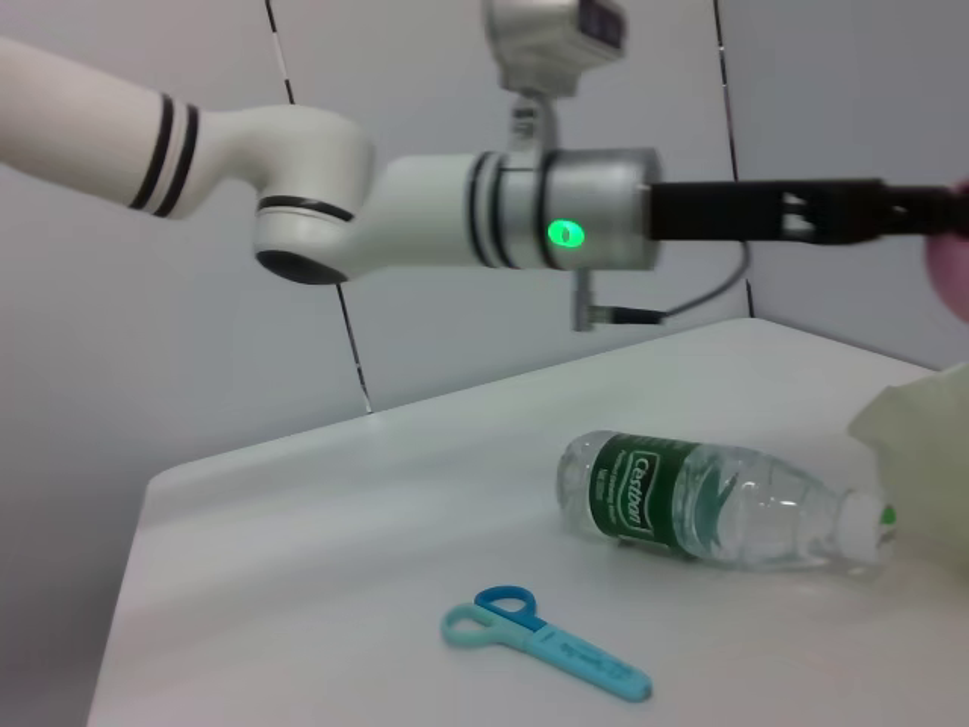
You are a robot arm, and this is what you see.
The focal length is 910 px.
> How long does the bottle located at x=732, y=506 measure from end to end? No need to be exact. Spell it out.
seven inches
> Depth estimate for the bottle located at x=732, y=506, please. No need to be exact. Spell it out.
eighteen inches
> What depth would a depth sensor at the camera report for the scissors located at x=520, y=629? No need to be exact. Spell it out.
eighteen inches
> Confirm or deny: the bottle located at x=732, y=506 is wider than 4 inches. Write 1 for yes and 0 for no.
0
